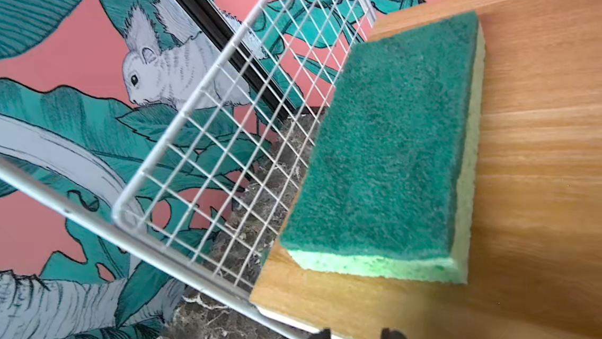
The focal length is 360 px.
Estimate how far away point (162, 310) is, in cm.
59.7
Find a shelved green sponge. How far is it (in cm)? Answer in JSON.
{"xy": [389, 148], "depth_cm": 13.9}
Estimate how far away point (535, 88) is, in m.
0.147
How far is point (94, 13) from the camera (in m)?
0.501
